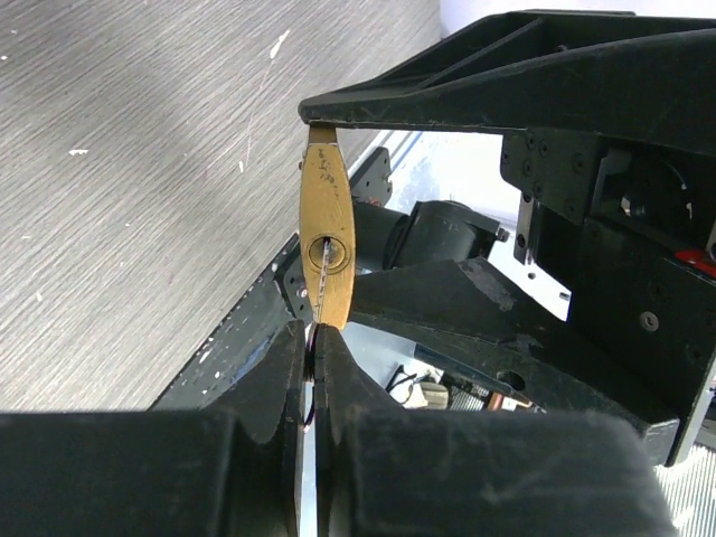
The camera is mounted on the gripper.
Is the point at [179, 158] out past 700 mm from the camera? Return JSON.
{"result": false}
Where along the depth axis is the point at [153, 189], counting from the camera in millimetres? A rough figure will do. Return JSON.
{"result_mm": 277}
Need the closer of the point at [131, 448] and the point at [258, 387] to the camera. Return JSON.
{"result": "point at [131, 448]"}
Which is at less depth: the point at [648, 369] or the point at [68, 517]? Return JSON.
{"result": "point at [68, 517]"}
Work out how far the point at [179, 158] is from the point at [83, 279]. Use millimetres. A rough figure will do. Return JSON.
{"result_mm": 91}
